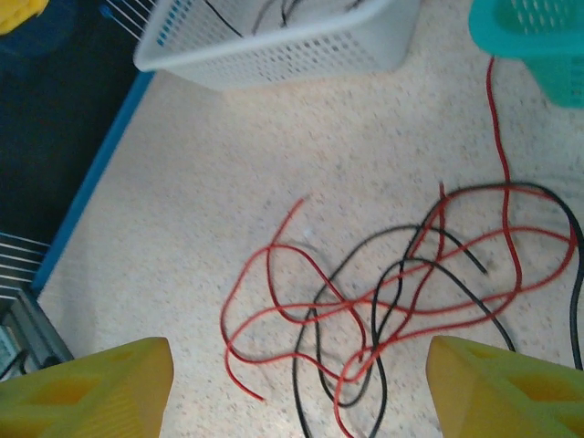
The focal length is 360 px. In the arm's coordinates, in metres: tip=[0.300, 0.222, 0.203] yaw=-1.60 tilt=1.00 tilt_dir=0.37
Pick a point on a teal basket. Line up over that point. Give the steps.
Teal basket: at (536, 40)
Spot straight below the gripper: (446, 372)
Gap right in the picture ~ 0.089 m
Gap up in the picture ~ 0.146 m
Picture right, in the arm's axes = (cos(yaw), sin(yaw)) = (cos(-1.60), sin(-1.60)) = (-0.029, -1.000)
Picture up, in the arm's axes = (-sin(yaw), cos(yaw)) = (1.000, -0.029)
Move = gap right * picture right + gap up * picture up = 0.089 * (-0.029, -1.000) + 0.146 * (1.000, -0.029) = (0.143, -0.093) m
New position = tip + move = (0.300, 0.222) + (0.143, -0.093) = (0.443, 0.129) m
Distance to move = sqrt(0.143**2 + (-0.093)**2) = 0.171 m
Lined up to begin with (within 0.02 m)? 0.171 >= 0.02, so no
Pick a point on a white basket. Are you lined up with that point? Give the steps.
White basket: at (327, 40)
Spot straight below the gripper: (446, 372)
Gap right in the picture ~ -0.033 m
Gap up in the picture ~ 0.255 m
Picture right, in the arm's axes = (cos(yaw), sin(yaw)) = (cos(-1.60), sin(-1.60)) = (-0.029, -1.000)
Picture up, in the arm's axes = (-sin(yaw), cos(yaw)) = (1.000, -0.029)
Move = gap right * picture right + gap up * picture up = -0.033 * (-0.029, -1.000) + 0.255 * (1.000, -0.029) = (0.256, 0.026) m
New position = tip + move = (0.300, 0.222) + (0.256, 0.026) = (0.556, 0.248) m
Distance to move = sqrt(0.256**2 + 0.026**2) = 0.257 m
Lined up (within 0.02 m)? 0.257 >= 0.02, so no
